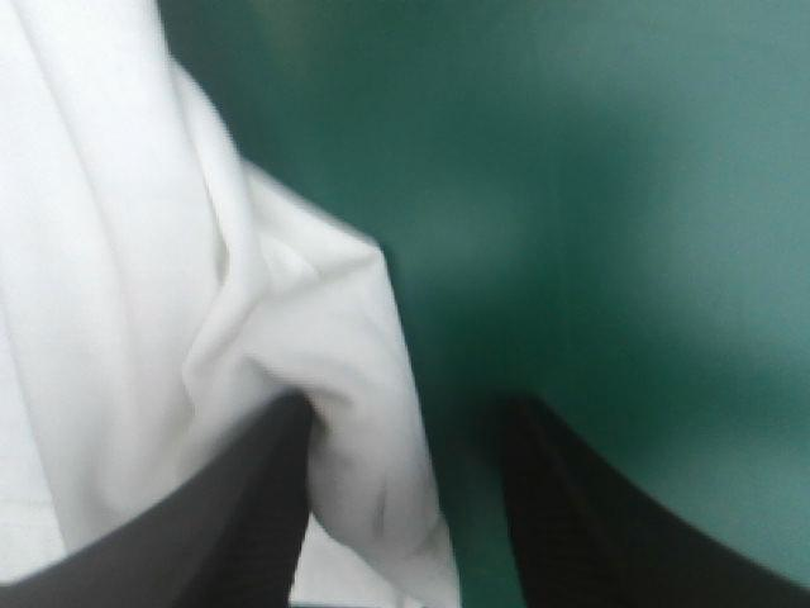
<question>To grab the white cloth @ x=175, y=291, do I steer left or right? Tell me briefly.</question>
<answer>Going by the photo, left.</answer>
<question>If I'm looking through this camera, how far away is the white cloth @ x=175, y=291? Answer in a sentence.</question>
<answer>It's about 11.7 cm away.</answer>
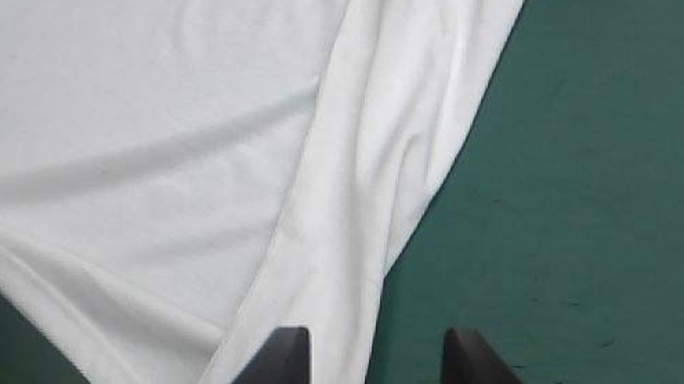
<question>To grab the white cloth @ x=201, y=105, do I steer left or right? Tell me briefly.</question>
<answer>Going by the photo, left.</answer>
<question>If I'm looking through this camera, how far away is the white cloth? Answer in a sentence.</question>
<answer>It's about 43.4 cm away.</answer>
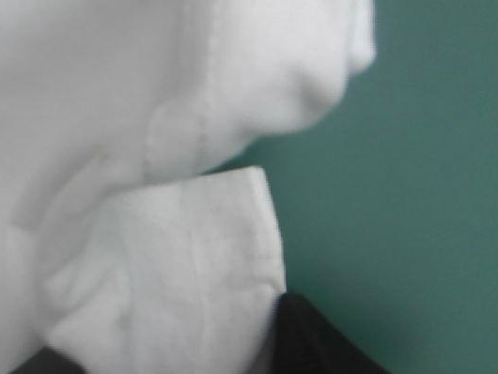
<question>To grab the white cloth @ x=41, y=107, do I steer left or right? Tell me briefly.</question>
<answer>Going by the photo, left.</answer>
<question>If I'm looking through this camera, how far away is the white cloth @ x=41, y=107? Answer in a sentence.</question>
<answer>It's about 12.7 cm away.</answer>
